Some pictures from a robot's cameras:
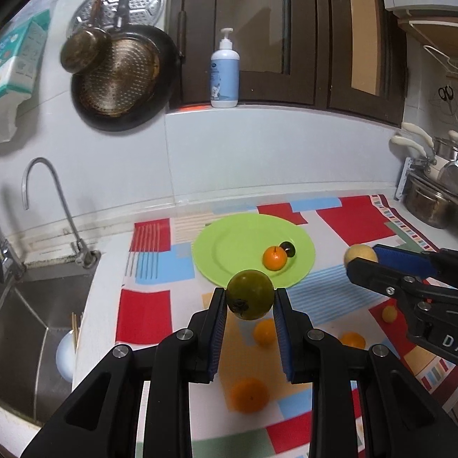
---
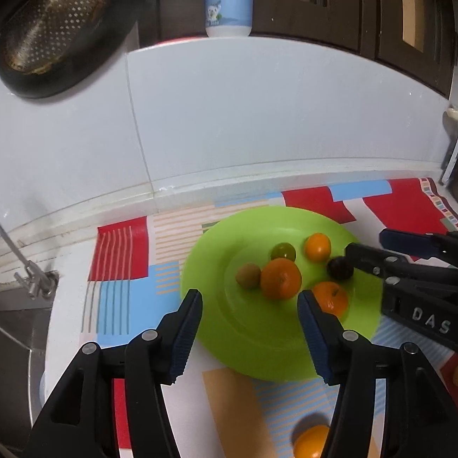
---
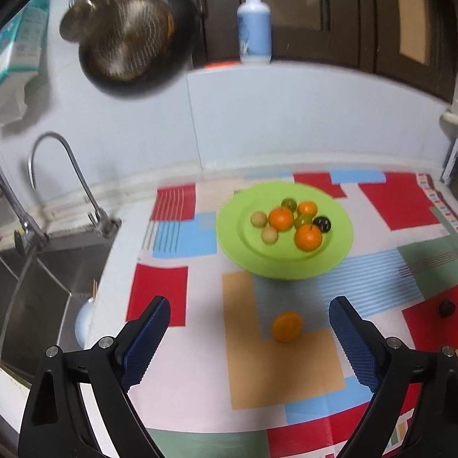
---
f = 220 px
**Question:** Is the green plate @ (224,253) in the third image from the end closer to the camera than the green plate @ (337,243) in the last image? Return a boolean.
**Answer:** False

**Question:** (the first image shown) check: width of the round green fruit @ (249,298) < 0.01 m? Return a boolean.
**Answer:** False

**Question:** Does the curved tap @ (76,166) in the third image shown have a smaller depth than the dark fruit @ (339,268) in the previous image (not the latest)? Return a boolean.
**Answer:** False

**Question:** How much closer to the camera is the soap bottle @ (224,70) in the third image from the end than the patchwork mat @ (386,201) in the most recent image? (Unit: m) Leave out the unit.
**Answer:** 0.064

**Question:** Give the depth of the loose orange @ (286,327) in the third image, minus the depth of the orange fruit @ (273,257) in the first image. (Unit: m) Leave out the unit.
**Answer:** -0.127

